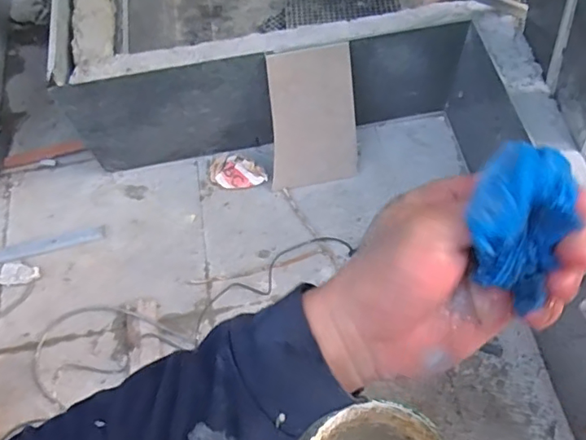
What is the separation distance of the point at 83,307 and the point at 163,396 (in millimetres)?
1387

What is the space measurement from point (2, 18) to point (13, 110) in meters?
0.364

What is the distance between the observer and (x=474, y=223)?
0.703 ft

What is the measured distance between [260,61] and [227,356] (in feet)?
3.937

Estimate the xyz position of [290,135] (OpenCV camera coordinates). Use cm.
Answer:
(-0.5, -24.1, 149.8)

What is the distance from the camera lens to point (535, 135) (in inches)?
47.16

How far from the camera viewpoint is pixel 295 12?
6.672 ft

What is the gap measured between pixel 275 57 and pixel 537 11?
2.276 feet

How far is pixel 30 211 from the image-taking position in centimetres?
160.8

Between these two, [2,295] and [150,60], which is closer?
[150,60]

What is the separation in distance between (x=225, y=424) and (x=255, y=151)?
4.772 ft

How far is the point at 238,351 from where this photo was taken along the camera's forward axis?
0.846 ft

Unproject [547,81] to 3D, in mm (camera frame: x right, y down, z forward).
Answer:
(644, -350, 1292)

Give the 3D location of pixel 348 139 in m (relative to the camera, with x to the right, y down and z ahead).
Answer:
(0.165, -0.236, 1.535)

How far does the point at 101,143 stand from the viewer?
5.040 feet

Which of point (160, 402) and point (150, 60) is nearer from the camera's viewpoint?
point (160, 402)

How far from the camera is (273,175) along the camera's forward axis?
157.5cm

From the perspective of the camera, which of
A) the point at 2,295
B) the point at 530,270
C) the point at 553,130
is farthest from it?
the point at 2,295

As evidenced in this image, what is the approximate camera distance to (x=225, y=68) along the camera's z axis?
135.8 cm

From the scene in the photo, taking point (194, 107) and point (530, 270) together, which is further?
point (194, 107)

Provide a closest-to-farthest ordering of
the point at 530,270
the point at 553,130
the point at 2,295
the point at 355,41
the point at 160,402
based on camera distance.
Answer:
the point at 530,270
the point at 160,402
the point at 553,130
the point at 355,41
the point at 2,295

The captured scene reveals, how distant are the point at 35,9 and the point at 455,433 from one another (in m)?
1.927

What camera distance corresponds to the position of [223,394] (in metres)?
0.256
